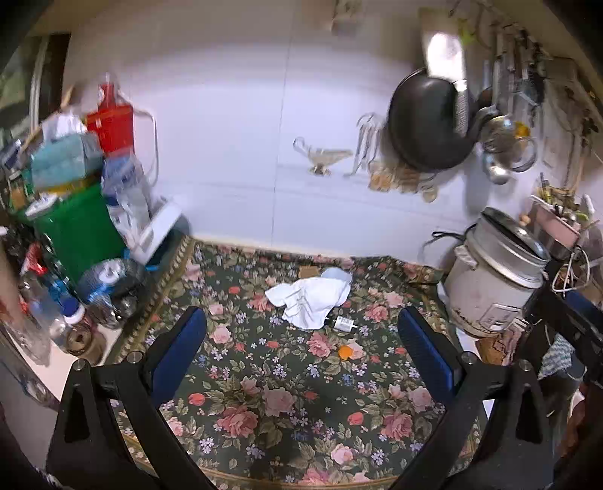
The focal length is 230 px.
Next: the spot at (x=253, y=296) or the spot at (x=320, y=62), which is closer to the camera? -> The spot at (x=320, y=62).
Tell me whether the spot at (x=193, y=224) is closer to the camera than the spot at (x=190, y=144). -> No.
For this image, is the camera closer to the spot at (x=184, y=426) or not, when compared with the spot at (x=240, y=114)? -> Yes.
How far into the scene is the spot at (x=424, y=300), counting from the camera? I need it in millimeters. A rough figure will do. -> 536 millimeters.
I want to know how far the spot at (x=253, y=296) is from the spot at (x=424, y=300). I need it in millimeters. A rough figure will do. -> 435 millimeters.
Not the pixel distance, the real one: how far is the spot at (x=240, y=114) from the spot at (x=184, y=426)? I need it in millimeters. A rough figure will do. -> 586 millimeters.
